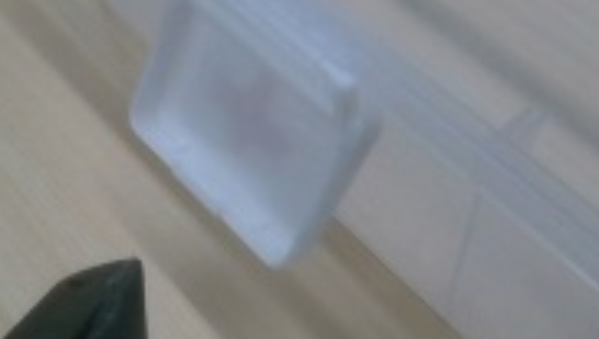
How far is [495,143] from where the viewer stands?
14.3cm

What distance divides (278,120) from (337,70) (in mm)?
30

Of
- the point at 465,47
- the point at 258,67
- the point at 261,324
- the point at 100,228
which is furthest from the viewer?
the point at 465,47

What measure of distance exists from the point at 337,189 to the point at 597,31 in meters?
0.168

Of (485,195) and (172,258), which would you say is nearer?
(485,195)

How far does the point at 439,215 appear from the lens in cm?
18.1

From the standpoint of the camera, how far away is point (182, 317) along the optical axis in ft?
0.764

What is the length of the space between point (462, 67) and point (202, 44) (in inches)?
4.88

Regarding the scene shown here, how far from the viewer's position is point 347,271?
0.781 feet

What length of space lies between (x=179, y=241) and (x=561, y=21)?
17.3 centimetres

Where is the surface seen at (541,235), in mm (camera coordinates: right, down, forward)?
(48, 13, 141)

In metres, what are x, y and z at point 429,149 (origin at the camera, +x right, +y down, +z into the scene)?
(0.029, -0.004, 0.159)

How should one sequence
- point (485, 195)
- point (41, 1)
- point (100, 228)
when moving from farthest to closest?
point (41, 1), point (100, 228), point (485, 195)

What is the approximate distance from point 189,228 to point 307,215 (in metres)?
0.087

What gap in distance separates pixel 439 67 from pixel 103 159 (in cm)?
13.2

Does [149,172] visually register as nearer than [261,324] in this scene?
No

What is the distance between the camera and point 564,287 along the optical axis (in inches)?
5.90

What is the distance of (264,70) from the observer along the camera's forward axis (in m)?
0.178

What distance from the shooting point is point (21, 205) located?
10.24 inches

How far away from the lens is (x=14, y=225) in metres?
0.256

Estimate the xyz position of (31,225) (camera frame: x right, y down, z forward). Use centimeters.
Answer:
(-9.5, 2.0, 25.5)

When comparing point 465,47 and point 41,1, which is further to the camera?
point 41,1

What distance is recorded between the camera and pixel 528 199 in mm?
139
